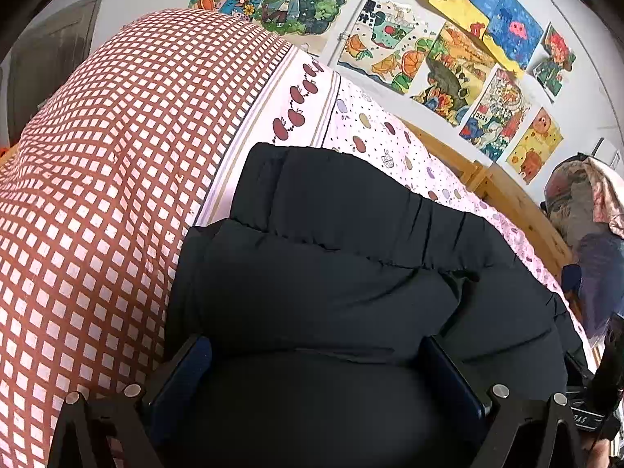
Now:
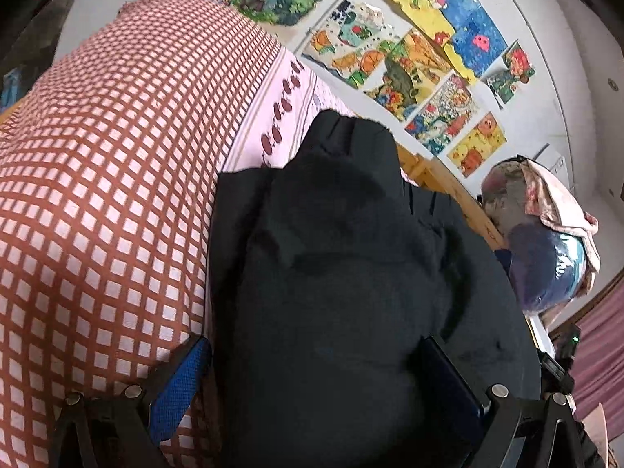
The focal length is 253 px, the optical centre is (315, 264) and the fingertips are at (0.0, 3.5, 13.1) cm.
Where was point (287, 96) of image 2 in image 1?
[298, 106]
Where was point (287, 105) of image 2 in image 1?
[297, 117]
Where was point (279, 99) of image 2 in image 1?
[285, 109]
